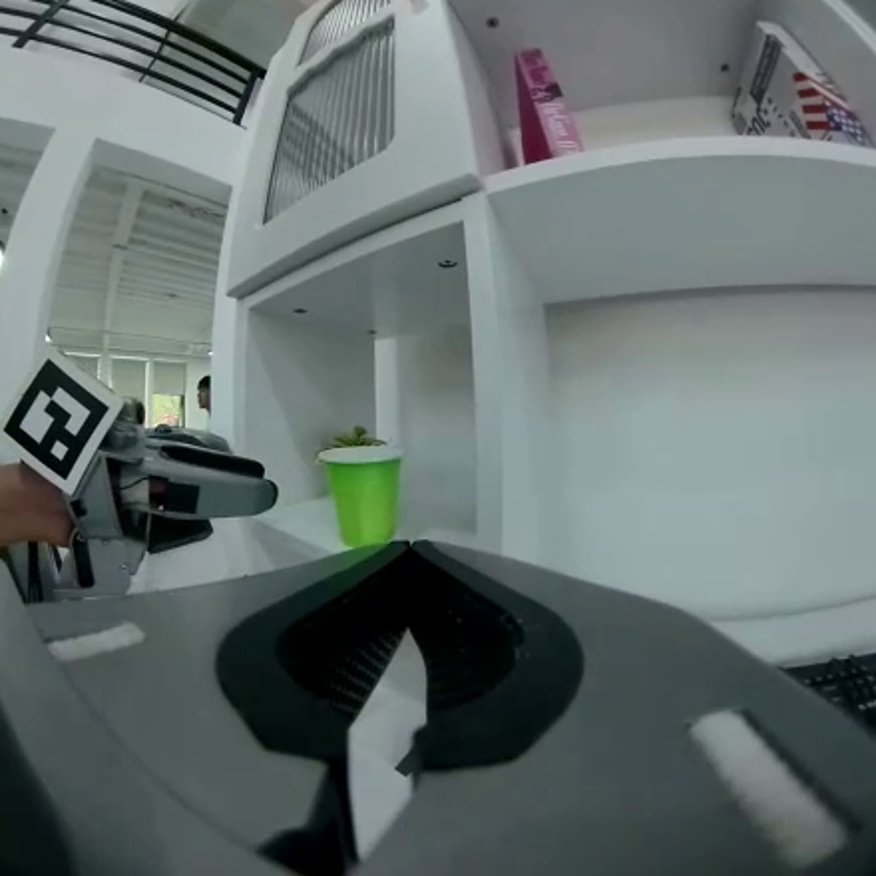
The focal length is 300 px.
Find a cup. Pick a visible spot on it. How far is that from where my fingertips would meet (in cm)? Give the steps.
Where the fingertips would meet: at (398, 537), depth ≈ 10.7 cm
Cup: at (365, 494), depth ≈ 22.6 cm
Forward = object depth - fingertip depth = 22.6 - 10.7 = 11.9 cm
Right of the fingertips ≈ -3.3 cm
Down from the fingertips ≈ 2.4 cm
Distance = √(forward² + right² + down²) = √(11.9² + (-3.3)² + 2.4²) = 12.6 cm
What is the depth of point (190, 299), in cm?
294.9
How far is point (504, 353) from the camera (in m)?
0.164
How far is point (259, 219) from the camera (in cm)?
27.5
